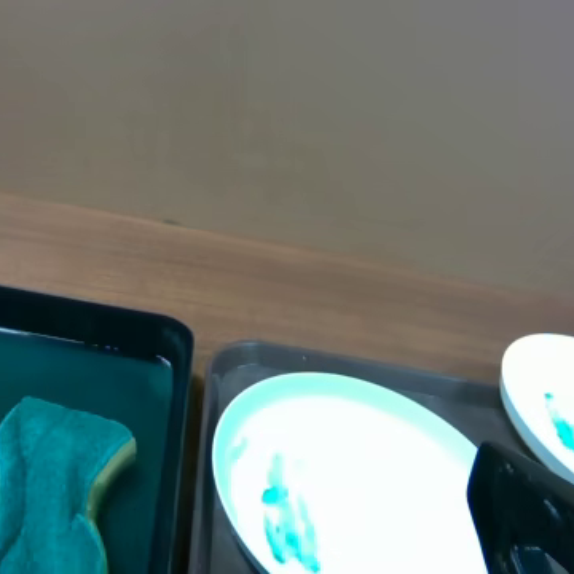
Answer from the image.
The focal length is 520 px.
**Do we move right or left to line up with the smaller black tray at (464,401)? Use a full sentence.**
In the photo, the smaller black tray at (464,401) is found to the right of the gripper.

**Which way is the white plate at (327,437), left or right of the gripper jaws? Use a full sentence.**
To bring the tool in line with the white plate at (327,437), nudge it right.

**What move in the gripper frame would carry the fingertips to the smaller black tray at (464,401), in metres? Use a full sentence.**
The hand-frame displacement from the fingertips to the smaller black tray at (464,401) is 0.208 metres to the right, 0.199 metres down and 0.272 metres forward.

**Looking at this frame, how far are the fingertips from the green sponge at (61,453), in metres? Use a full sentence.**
The gap from the gripper tips to the green sponge at (61,453) is around 0.195 metres.

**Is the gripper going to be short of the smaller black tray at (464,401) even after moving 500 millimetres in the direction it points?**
no

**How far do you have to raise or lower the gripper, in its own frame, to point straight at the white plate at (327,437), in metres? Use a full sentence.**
The up/down offset of the white plate at (327,437) from the tool axis, in the gripper's own frame, is 0.178 metres down.

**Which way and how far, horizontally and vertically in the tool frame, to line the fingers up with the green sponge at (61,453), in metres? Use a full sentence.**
The alignment correction needed for the green sponge at (61,453) in gripper coordinates is 0.078 metres to the left and 0.121 metres down.

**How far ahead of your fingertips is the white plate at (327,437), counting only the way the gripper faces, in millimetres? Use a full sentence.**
In the pointing direction, the distance still to close between the jaws and the white plate at (327,437) is 206 millimetres.

